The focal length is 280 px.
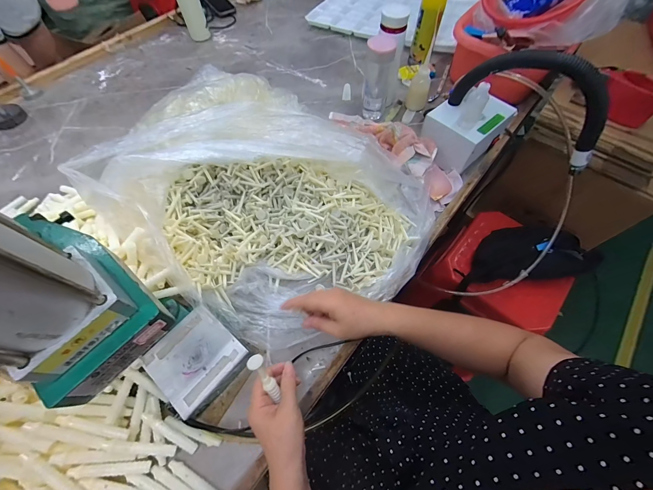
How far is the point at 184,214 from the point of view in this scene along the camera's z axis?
53.9cm

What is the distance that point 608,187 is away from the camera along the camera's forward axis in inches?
26.01

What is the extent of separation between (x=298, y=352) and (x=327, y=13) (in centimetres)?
116.5

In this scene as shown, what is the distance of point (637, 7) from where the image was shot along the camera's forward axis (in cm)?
124.7

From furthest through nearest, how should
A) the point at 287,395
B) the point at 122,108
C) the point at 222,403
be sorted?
the point at 122,108 > the point at 222,403 > the point at 287,395

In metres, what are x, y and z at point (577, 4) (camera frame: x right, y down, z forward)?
(0.571, -0.545, 0.626)

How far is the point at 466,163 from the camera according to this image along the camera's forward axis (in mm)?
605

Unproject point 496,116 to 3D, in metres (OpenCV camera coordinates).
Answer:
(0.370, -0.279, 0.599)

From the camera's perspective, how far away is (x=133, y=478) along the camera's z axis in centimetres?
38.0

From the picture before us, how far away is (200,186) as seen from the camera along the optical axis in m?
0.581

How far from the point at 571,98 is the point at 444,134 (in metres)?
0.338

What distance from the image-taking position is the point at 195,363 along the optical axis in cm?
42.7

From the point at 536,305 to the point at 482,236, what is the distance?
0.213 m

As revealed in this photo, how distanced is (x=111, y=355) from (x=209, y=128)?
447 millimetres

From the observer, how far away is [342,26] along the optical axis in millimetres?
968

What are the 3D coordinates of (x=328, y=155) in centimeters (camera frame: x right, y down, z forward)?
(0.5, -17.3, 53.5)

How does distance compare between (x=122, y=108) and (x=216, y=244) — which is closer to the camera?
(x=216, y=244)

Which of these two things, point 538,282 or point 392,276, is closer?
point 392,276

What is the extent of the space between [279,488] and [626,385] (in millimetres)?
337

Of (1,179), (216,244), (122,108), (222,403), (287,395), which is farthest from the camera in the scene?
(122,108)

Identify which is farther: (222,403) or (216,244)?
(216,244)

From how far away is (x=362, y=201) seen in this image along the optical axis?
1.901 ft

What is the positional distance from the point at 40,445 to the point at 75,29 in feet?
7.769
